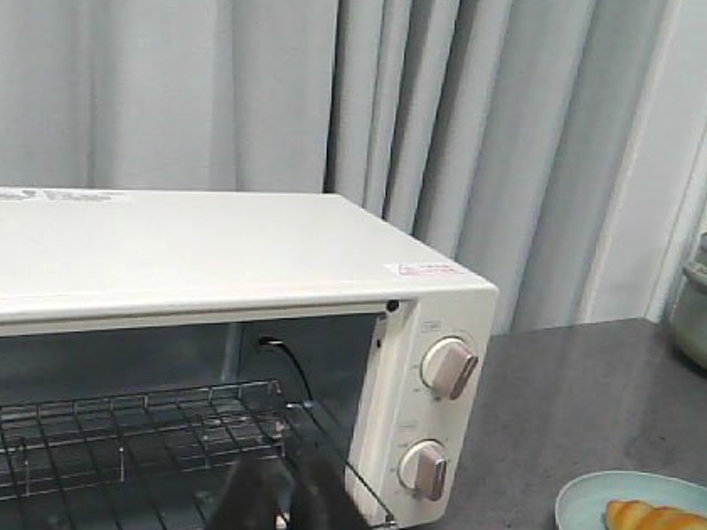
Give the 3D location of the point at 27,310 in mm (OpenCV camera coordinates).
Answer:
(-149, 21, 369)

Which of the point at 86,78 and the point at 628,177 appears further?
the point at 628,177

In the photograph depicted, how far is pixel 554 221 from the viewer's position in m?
1.03

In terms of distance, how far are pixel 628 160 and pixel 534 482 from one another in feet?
1.67

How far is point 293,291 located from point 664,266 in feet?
2.73

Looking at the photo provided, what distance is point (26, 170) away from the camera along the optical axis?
628mm

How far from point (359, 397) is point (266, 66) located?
32.3 cm

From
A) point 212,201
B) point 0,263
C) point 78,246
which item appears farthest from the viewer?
point 212,201

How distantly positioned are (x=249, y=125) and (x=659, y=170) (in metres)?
0.59

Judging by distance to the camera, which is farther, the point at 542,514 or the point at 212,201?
the point at 542,514

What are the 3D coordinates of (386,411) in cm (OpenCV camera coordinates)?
(2.0, 9.2, 52.1)

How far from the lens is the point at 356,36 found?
0.77 metres

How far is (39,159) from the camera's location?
636 millimetres

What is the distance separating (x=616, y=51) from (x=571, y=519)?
57.7 cm

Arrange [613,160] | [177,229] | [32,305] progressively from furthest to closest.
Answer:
1. [613,160]
2. [177,229]
3. [32,305]

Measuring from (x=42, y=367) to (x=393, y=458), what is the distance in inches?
10.58

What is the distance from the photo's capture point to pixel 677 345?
1.03m

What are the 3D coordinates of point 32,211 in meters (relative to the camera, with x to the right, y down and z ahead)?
(-0.198, -0.033, 0.498)

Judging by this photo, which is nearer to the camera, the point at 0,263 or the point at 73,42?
the point at 0,263

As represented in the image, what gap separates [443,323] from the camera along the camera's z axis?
0.51 metres

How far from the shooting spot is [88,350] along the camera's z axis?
60.7cm

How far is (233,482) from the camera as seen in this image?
4.01 inches

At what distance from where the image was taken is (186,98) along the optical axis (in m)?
0.66
